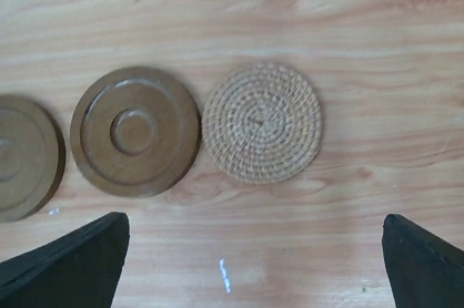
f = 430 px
[request] A robot computes the horizontal offset from the woven rattan disc located at <261, 122> to the glossy grooved brown disc located at <135, 121> in image pixels, with x increasing rightward. Is that offset positive or negative?
[reply] negative
[request] For the slowest grab of the glossy grooved brown disc located at <135, 121>, should the gripper parked at the right or left edge of the picture be used?
[reply] right
